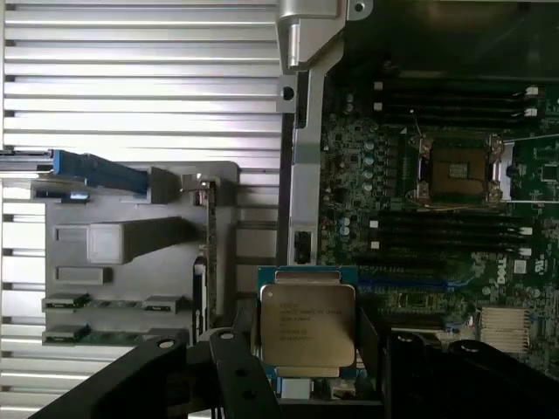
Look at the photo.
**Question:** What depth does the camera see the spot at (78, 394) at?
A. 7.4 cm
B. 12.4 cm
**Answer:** A

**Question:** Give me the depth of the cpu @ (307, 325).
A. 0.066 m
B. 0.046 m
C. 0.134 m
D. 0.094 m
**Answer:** C

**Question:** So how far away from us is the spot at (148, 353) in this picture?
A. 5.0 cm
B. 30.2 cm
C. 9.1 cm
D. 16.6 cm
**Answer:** C

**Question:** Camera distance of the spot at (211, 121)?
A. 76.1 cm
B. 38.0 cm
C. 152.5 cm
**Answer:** B

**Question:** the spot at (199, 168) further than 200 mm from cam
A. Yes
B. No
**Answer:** A

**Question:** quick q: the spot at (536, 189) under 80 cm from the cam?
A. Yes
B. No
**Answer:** A

